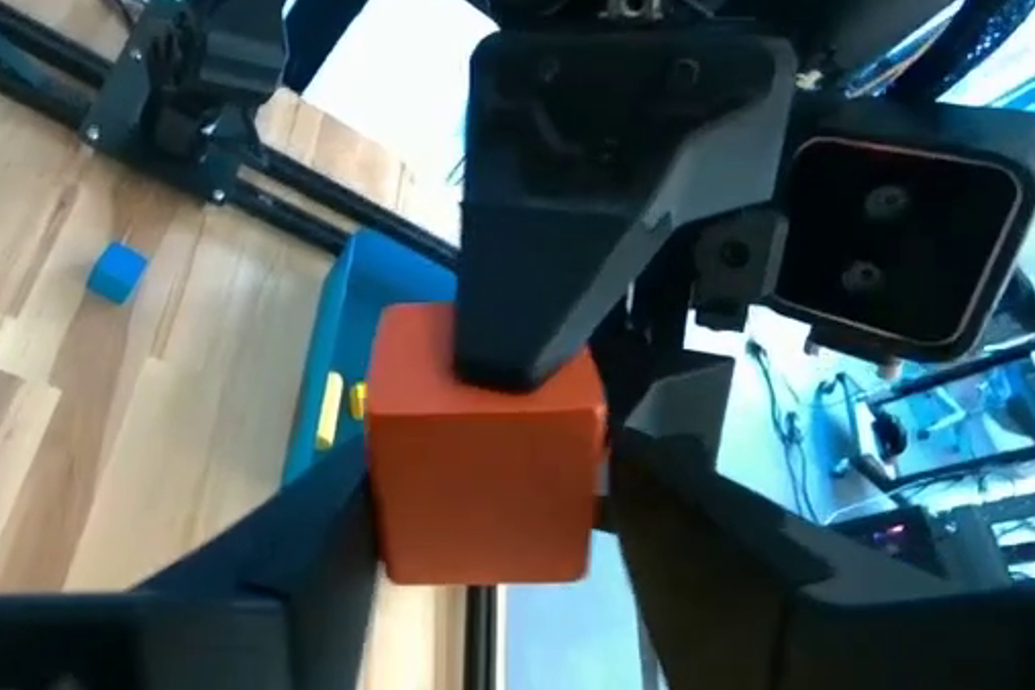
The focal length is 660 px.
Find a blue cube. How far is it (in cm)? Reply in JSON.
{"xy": [117, 268], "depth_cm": 49.1}
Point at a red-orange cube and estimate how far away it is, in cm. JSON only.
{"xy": [484, 456], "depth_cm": 8.6}
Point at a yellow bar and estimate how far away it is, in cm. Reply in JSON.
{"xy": [331, 405], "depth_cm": 55.6}
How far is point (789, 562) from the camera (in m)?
0.063
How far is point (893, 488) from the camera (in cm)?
321.4
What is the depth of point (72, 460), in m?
0.447
